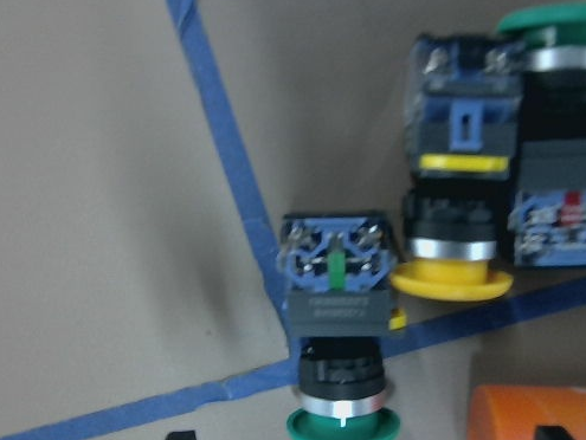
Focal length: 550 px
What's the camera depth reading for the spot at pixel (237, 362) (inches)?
around 8.2 inches
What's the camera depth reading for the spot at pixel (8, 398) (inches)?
around 8.7 inches
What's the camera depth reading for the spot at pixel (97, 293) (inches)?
around 8.3 inches
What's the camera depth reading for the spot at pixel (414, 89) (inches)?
around 6.5 inches
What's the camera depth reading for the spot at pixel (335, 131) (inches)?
around 7.7 inches
